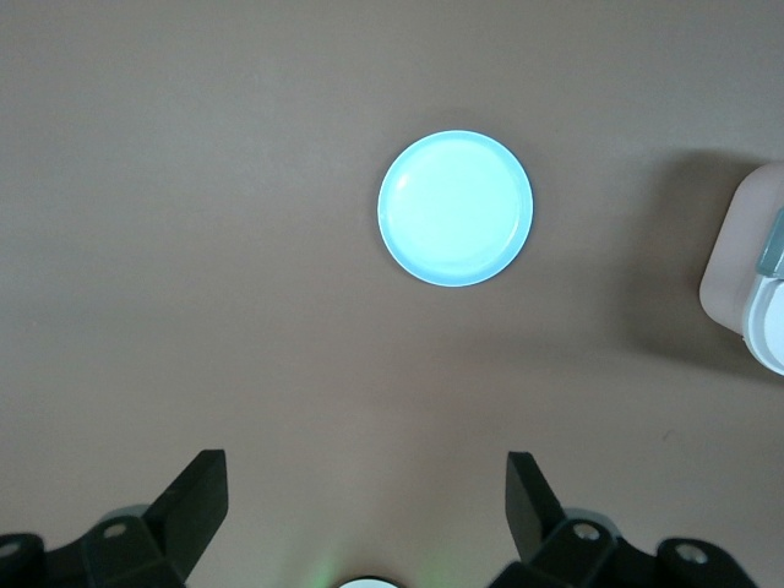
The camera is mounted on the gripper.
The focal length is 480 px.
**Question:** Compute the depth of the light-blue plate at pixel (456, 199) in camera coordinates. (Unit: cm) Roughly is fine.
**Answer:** 58

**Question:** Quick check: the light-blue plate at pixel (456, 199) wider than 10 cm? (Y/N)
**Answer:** Y

